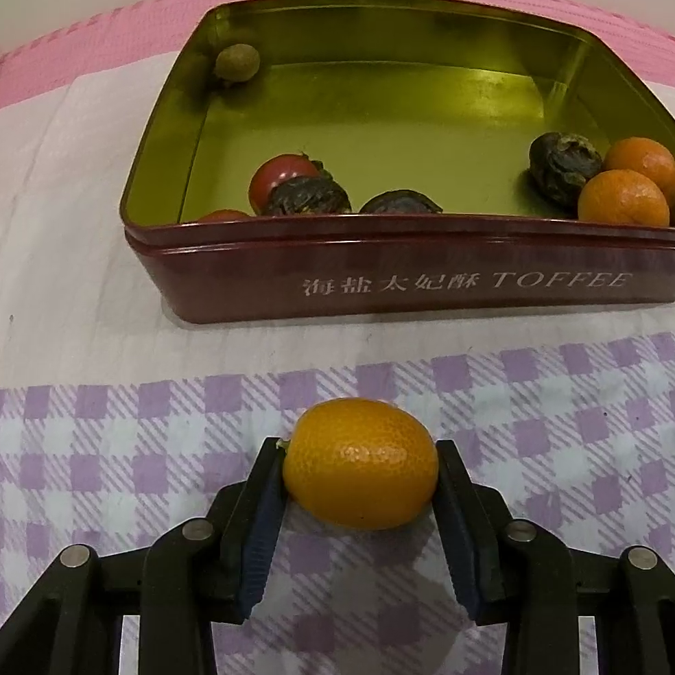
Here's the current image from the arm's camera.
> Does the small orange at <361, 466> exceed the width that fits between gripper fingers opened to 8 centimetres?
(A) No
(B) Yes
A
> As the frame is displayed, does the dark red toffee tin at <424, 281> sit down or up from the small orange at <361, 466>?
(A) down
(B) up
B
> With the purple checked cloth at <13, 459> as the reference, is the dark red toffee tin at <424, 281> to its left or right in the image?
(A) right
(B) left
A
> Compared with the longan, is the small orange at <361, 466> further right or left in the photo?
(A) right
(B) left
A
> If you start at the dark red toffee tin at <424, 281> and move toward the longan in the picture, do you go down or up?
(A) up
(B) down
A
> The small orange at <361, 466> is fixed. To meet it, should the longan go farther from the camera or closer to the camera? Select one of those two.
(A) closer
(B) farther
A
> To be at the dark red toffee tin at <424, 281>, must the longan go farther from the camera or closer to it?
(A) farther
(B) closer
B
